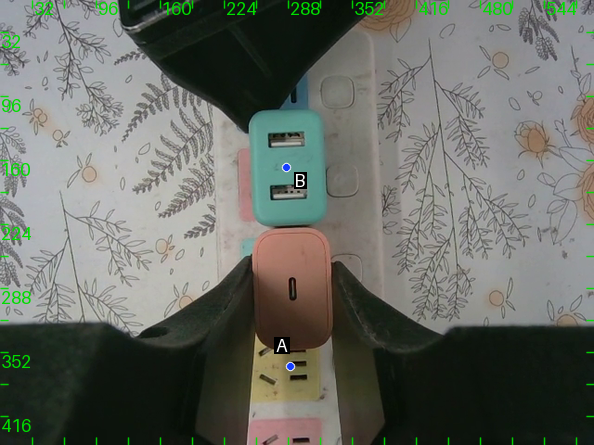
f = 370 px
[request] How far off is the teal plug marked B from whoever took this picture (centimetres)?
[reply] 12.3 centimetres
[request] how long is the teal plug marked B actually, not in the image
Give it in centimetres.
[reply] 3.9 centimetres
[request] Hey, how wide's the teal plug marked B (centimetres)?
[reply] 2.5 centimetres
